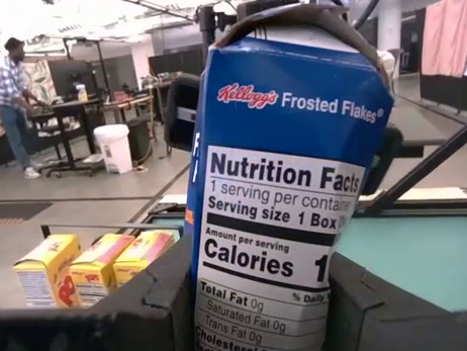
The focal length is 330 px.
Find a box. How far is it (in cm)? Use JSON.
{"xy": [92, 267], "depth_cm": 33.8}
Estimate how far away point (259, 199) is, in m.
0.071
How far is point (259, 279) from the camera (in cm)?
7.3
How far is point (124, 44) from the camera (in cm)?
525.8
